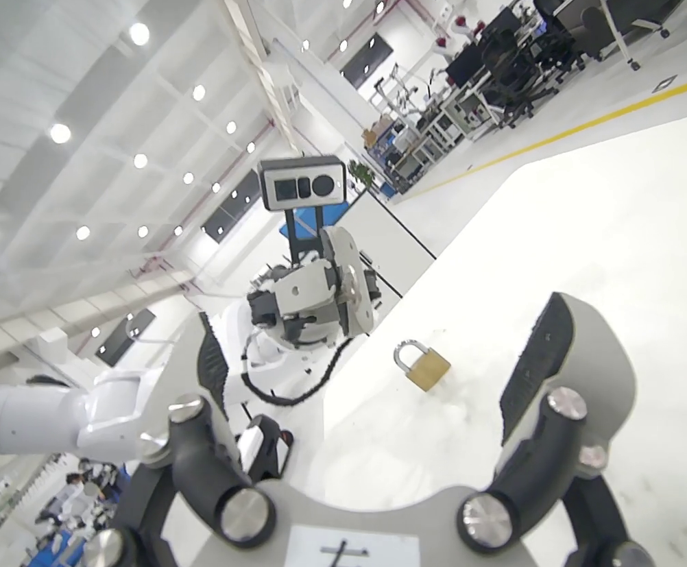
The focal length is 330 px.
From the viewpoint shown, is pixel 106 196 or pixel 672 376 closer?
pixel 672 376

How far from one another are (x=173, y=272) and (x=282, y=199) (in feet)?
24.619

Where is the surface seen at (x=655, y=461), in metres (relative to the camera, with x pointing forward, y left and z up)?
(0.149, -0.163, -0.093)

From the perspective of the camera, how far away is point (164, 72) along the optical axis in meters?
3.971

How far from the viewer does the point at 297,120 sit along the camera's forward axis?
6.874 metres

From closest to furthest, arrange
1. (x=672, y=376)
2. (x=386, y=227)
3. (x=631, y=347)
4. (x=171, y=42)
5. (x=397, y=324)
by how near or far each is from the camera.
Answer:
(x=672, y=376)
(x=631, y=347)
(x=397, y=324)
(x=386, y=227)
(x=171, y=42)

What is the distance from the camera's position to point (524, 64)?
13.701 feet

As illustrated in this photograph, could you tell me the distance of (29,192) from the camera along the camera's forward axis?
3623 mm

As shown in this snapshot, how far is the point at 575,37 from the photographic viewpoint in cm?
323.0

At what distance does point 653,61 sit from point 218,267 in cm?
678.7

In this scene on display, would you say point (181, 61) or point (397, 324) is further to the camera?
point (181, 61)

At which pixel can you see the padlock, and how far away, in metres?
(427, 366), 0.371 metres

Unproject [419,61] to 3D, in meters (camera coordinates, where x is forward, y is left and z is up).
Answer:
(6.246, -1.520, 4.332)

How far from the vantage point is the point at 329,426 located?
0.552m

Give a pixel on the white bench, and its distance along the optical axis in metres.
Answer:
(630, 221), 0.281 metres

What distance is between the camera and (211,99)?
16.546 feet

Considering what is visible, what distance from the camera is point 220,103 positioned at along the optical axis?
5304 millimetres

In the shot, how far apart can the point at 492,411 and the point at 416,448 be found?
93 mm

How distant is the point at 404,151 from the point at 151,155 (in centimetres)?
432.8
